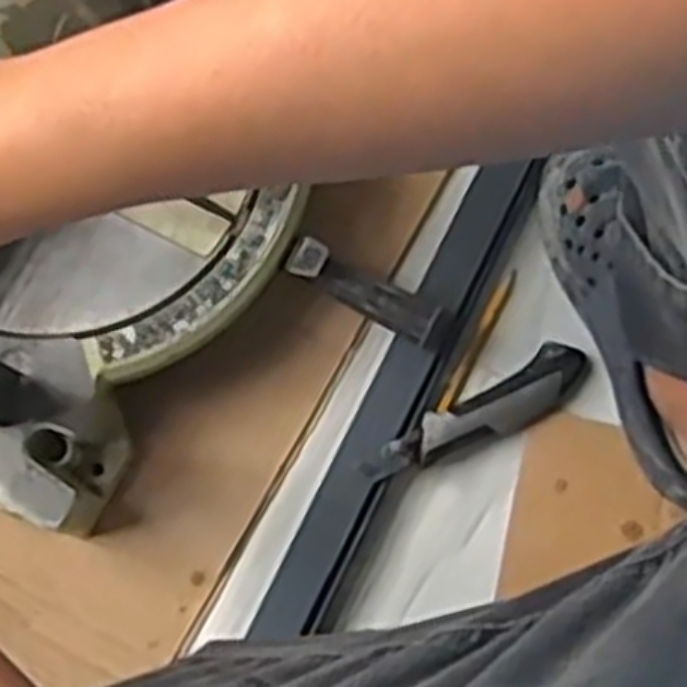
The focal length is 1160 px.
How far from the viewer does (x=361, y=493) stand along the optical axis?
2.539 ft

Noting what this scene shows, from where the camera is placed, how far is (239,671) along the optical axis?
0.45 meters

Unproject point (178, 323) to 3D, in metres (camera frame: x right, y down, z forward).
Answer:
(-0.106, -0.013, 0.751)

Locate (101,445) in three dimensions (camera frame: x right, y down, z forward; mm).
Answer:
(-163, 69, 787)

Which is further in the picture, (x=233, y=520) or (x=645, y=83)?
(x=233, y=520)

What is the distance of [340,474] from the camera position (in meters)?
0.78

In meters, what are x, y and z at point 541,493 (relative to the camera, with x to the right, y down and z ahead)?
(0.137, 0.104, 0.797)

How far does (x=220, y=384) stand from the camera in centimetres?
80.5

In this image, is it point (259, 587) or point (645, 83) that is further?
point (259, 587)

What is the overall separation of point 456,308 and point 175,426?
213mm

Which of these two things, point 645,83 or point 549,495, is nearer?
point 645,83

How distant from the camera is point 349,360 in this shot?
822 millimetres

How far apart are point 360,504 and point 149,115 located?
0.52 meters

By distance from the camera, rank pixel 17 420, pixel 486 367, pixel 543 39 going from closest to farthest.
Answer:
pixel 543 39 → pixel 17 420 → pixel 486 367

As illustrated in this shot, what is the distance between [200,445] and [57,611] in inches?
5.72

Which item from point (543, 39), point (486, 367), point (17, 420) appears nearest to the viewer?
point (543, 39)

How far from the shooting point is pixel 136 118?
0.945 feet

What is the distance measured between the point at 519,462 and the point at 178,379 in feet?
0.80

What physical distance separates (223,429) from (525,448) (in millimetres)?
209

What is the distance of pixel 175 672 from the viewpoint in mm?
448

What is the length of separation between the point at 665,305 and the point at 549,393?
14.9 centimetres

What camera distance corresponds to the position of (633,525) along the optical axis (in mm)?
794

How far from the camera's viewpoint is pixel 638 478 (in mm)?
798
